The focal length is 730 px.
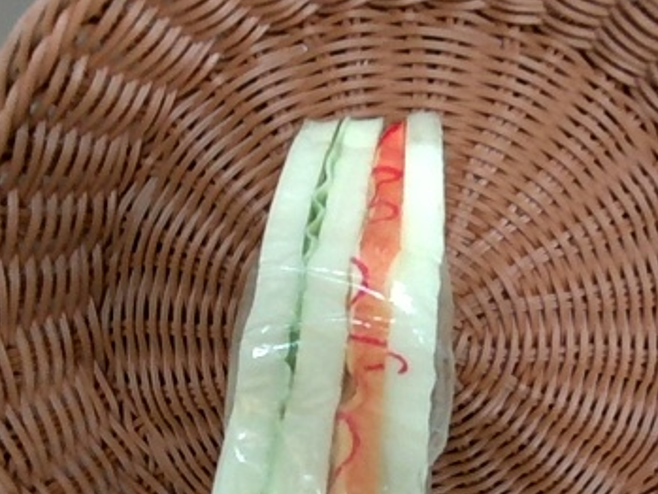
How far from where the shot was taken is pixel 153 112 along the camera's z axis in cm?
25.4

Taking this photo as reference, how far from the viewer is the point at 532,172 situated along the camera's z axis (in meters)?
0.245

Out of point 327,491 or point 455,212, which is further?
point 455,212

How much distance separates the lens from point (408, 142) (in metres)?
0.220

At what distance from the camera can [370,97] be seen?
0.250m

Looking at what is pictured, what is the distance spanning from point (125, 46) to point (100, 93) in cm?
1.7

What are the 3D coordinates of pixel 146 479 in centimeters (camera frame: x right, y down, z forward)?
(-6.9, 8.8, 27.4)

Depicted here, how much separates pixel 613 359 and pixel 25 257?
0.657ft

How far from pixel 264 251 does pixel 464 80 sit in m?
0.093

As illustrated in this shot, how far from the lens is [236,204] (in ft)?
0.846

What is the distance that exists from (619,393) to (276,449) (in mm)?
142

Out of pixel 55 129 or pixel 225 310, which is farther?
pixel 225 310

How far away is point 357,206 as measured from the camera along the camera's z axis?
0.681 ft

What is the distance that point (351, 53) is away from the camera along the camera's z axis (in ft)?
0.820

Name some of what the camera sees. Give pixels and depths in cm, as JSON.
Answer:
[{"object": "sandwich", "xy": [338, 406], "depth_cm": 17.2}]

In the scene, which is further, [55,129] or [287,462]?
[55,129]

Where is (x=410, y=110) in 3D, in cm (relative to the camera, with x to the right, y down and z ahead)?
(2.7, -4.5, 24.9)

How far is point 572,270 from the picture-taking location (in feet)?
0.802
